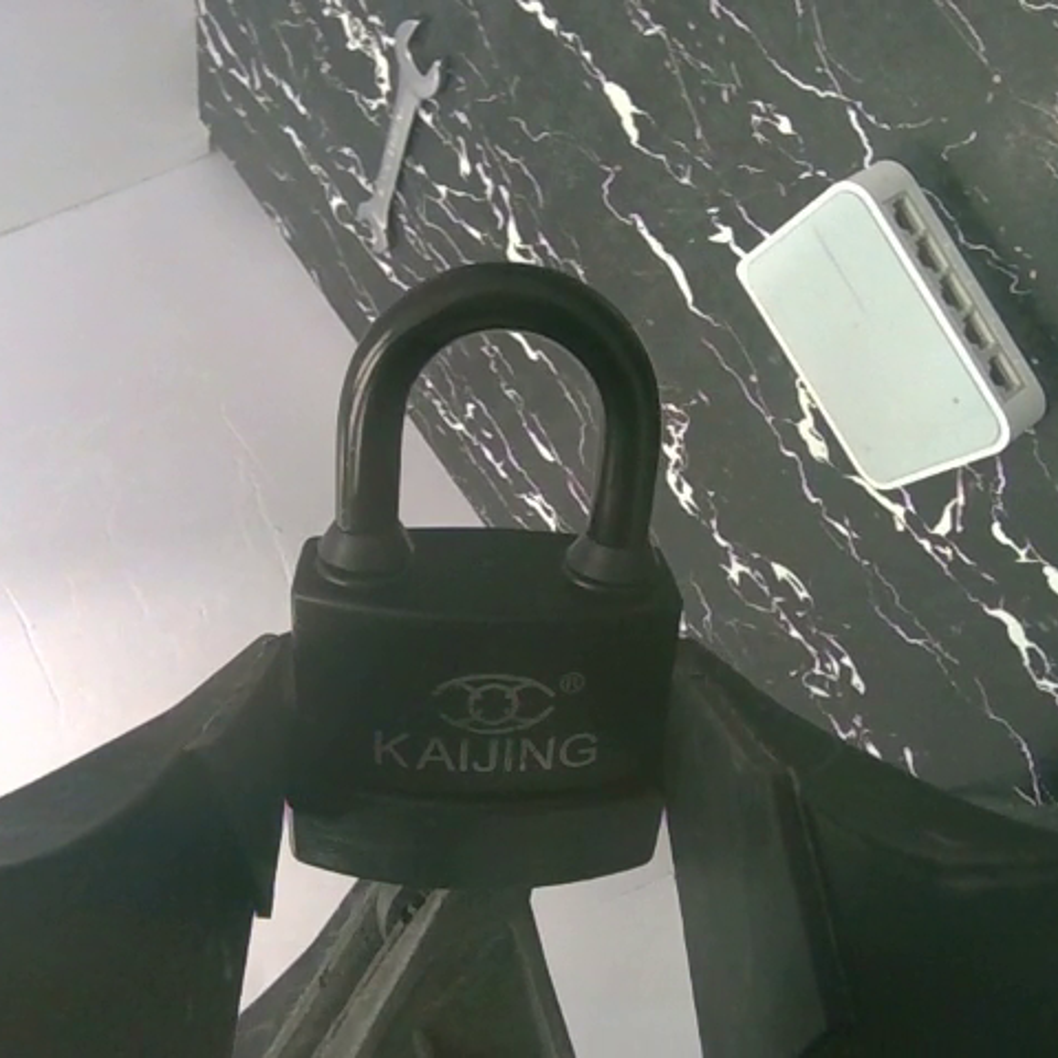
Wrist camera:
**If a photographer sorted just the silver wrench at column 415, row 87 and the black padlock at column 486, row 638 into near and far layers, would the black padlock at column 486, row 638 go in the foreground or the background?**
the foreground

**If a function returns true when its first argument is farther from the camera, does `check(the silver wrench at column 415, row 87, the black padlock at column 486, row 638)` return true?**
yes

